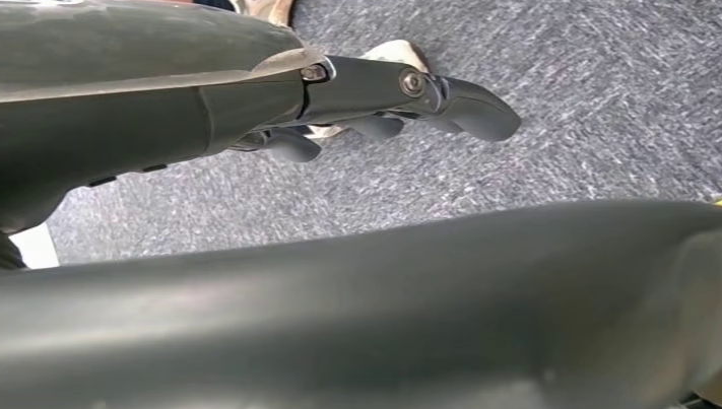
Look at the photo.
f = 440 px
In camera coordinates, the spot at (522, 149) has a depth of 55 centimeters.
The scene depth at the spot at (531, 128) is 54 centimeters.
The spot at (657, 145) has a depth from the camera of 49 centimeters.
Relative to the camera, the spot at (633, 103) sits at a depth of 49 centimeters.
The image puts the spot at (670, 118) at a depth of 48 centimeters.
